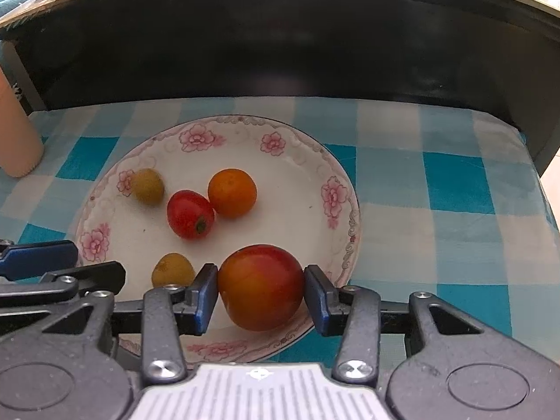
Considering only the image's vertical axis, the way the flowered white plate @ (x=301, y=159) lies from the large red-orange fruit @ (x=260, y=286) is up.
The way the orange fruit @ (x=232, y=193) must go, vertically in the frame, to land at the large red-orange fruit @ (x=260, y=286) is down.
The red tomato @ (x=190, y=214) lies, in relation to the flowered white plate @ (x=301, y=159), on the left side of it in the image.
